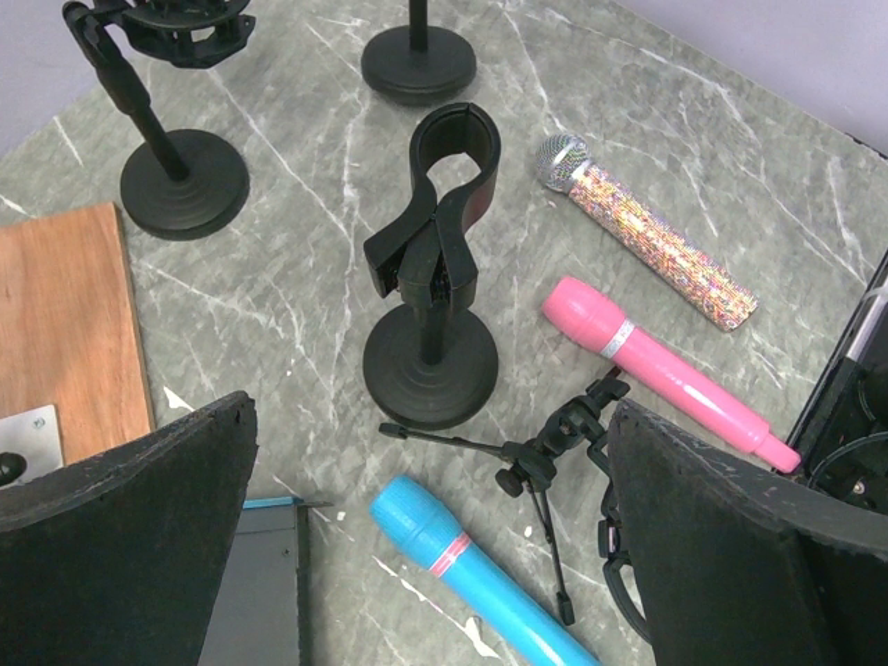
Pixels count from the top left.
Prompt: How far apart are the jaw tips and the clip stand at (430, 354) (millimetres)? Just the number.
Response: 308

